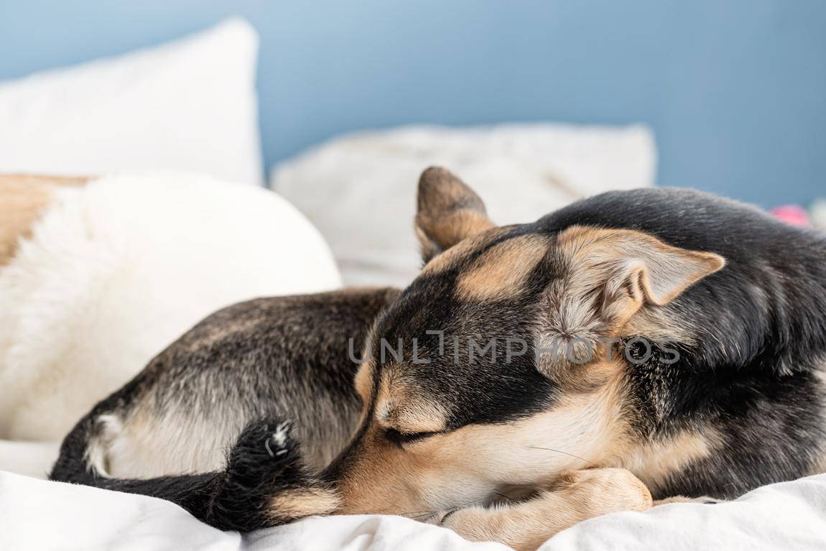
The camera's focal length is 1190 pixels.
- camera range to the fluffy white cushion near <478, 155>: 1.30 m
